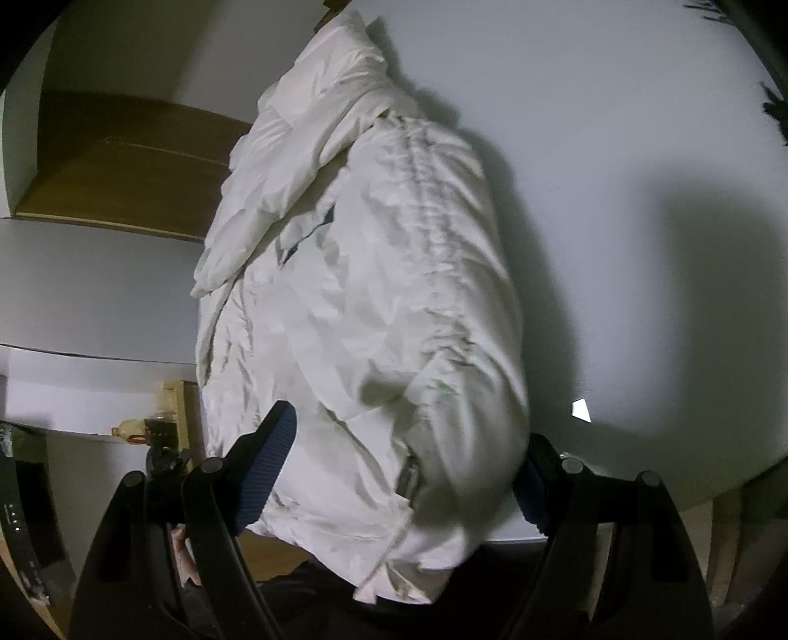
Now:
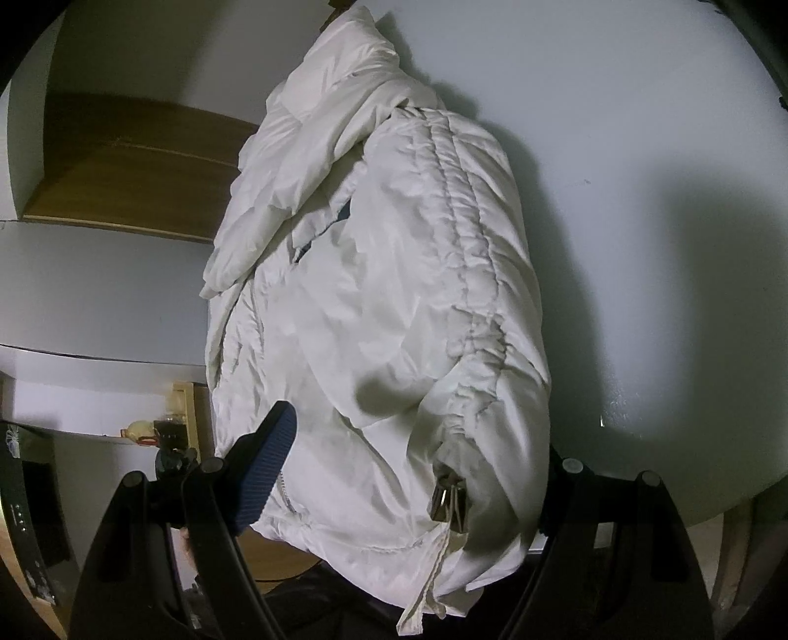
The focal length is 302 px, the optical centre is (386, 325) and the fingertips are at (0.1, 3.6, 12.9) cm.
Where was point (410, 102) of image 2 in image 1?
[392, 112]
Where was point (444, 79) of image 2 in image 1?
[428, 86]
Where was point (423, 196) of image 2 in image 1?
[400, 205]
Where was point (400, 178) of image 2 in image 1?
[379, 188]
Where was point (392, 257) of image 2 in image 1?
[372, 260]
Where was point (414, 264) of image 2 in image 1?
[393, 268]
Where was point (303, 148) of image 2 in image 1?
[291, 154]
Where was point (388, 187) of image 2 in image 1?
[368, 195]
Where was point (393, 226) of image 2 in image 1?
[373, 232]
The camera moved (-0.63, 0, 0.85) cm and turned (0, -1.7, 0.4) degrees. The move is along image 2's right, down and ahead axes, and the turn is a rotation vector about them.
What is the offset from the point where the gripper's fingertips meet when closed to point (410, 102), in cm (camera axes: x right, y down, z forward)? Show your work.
Same point in image 1: (392, 112)
Lens distortion: too large to triangulate
Depth by eye ≈ 12.7 cm
Right of the camera ≈ 1.3 cm
Down from the camera ≈ -11.7 cm
Offset = (right, down, depth) - fingertips = (1.3, -11.7, 12.7) - (0.1, 3.6, 12.9) = (1.2, -15.3, -0.2) cm
If I closed now, would that point be between the fingertips? no
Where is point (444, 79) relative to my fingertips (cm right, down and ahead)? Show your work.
Same point in image 1: (428, 86)
Lens distortion: too large to triangulate
Depth by eye ≈ 16.2 cm
Right of the camera ≈ 4.2 cm
Down from the camera ≈ -17.9 cm
Offset = (right, down, depth) - fingertips = (4.2, -17.9, 16.2) - (0.1, 3.6, 12.9) = (4.1, -21.5, 3.3) cm
If I closed now, would that point be between the fingertips? no
